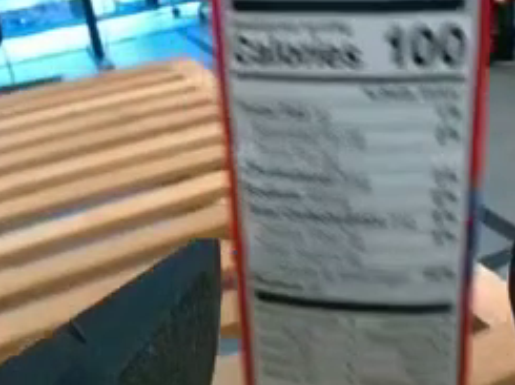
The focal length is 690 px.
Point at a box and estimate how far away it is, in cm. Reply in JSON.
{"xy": [347, 123], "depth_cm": 10.1}
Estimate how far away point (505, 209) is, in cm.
230.1
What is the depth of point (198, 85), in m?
0.398
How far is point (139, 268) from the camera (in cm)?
22.8
